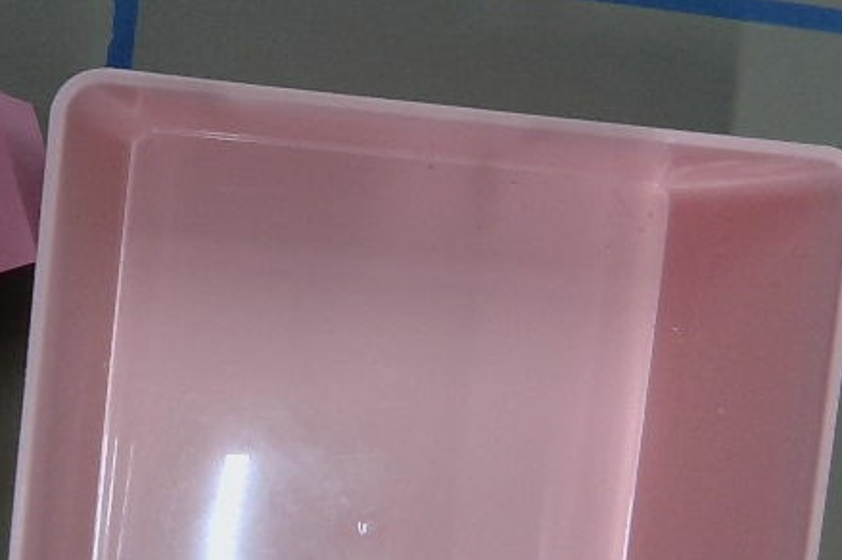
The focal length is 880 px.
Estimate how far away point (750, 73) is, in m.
0.373
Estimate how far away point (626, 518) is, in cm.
37.7
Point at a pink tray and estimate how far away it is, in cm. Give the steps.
Location: (459, 129)
Edges: (27, 376), (831, 454)
Size in pixels = √((831 - 27)² + (454 - 376)²) = 808 px
Physical size ≈ 25.1 cm
Depth = focal length × physical size / size in pixels = 880 × 25.1 / 808 = 27.3 cm
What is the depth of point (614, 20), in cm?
36.7
